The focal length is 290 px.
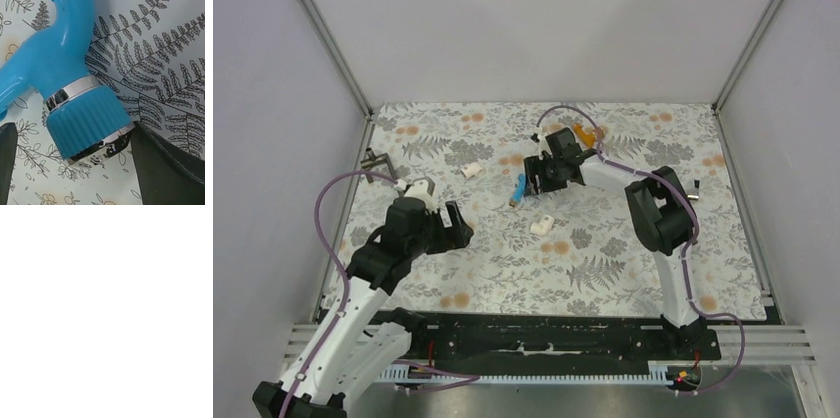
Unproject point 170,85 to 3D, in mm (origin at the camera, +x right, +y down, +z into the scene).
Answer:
(33, -8, 145)

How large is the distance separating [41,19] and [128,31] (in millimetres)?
49

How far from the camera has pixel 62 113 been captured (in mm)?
127

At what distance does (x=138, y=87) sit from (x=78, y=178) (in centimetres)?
6.9

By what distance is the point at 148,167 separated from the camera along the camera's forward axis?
0.120 metres

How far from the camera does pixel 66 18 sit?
12.9 cm

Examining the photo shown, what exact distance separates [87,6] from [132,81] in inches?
1.74

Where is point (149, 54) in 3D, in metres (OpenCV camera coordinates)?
(0.023, -0.024, 0.144)

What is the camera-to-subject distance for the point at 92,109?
12.6 cm

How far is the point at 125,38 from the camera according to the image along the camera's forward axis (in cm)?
14.5

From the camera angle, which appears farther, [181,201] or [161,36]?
[161,36]

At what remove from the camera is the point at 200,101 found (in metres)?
0.142

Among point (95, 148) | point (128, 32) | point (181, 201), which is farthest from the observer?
point (128, 32)

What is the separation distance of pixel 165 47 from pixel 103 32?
0.032m

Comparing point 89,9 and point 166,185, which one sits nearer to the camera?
point 166,185

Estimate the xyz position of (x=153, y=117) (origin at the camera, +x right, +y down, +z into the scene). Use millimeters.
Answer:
(26, 8, 152)

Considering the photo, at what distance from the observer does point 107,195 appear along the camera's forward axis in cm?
17.3

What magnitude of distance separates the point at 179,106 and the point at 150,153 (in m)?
0.039

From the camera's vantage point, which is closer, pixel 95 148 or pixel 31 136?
pixel 95 148

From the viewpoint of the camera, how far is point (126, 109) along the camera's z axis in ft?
0.508

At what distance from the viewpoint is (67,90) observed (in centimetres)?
13.0

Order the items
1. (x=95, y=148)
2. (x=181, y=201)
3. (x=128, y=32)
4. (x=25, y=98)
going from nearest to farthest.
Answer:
(x=181, y=201)
(x=95, y=148)
(x=128, y=32)
(x=25, y=98)

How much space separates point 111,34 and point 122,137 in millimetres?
53
